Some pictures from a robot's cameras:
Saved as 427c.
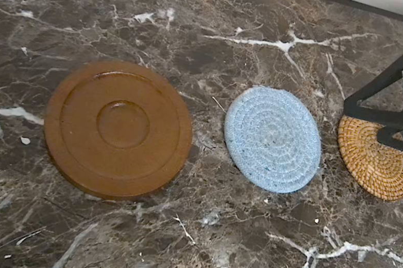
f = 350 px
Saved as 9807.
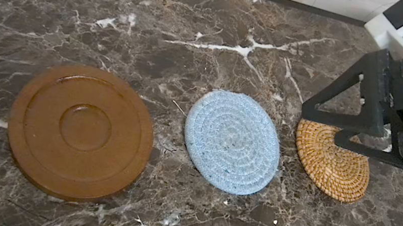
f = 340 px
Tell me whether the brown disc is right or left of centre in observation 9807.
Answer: Right
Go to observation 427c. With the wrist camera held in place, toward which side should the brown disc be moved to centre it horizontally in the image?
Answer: Left
